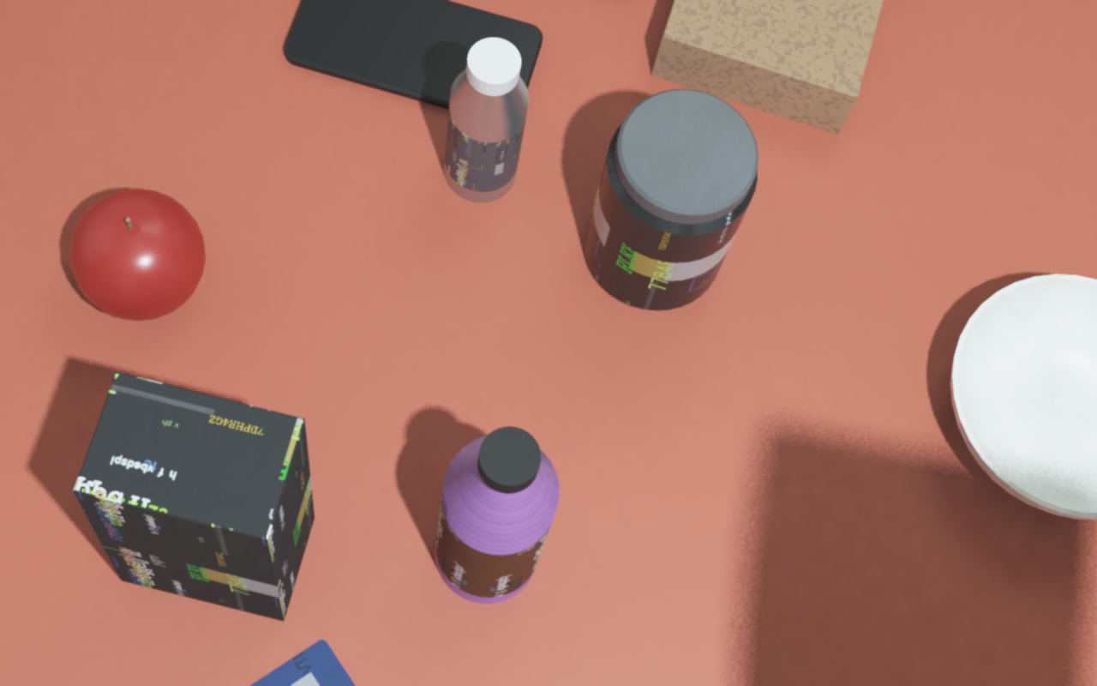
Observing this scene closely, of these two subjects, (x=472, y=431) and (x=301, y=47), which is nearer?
(x=472, y=431)

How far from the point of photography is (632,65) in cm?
110.3

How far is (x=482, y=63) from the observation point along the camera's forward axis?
941 millimetres

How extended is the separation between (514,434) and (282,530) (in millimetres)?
127

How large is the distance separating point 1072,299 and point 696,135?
0.271 meters

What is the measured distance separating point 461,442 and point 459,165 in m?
0.167

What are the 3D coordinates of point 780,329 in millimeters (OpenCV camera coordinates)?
(143, -8, 1041)

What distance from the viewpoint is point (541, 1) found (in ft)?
3.658

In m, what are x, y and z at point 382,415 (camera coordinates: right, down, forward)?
(-0.098, 0.043, 0.995)

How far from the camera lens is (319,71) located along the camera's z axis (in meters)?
1.075

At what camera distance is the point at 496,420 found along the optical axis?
1.000 meters

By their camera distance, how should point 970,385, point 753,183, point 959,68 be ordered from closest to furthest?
point 753,183
point 970,385
point 959,68

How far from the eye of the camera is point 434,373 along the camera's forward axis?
1.008m

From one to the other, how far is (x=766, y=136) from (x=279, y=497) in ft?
1.479

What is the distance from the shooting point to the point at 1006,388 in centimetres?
103.7

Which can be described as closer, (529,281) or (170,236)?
(170,236)

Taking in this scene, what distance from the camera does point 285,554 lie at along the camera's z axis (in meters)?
0.871
